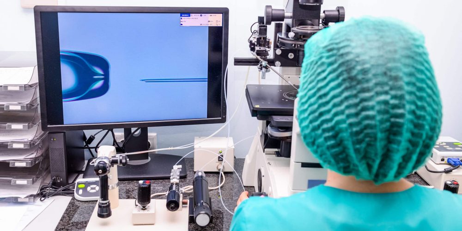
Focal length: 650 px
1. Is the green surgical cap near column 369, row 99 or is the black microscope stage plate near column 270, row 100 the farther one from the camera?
the black microscope stage plate
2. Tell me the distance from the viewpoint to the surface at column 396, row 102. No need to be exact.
approx. 40in
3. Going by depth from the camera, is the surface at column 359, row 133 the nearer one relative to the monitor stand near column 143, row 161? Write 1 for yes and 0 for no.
1
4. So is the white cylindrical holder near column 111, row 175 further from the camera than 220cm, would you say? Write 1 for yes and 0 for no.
0
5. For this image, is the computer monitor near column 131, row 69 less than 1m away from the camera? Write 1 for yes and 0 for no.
0
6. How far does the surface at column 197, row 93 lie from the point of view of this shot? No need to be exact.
approx. 69in
